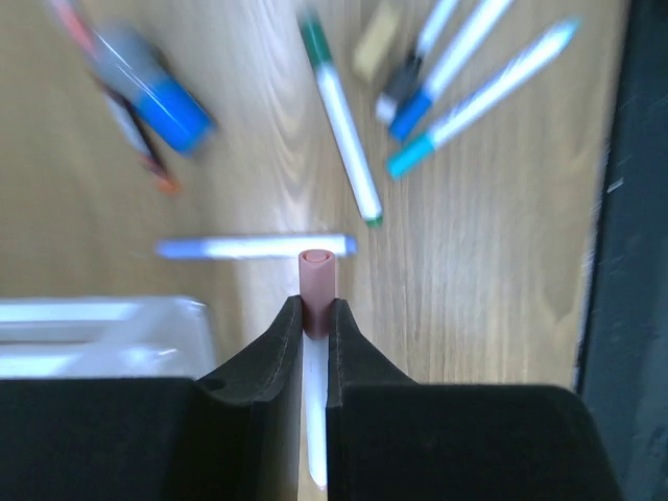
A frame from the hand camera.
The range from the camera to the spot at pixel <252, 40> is 228 mm.
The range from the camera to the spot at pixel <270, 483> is 66 mm.
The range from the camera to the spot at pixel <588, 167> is 247 mm.
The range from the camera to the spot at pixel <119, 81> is 208 mm.
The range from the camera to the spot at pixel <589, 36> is 227 mm.
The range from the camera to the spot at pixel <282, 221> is 257 mm.
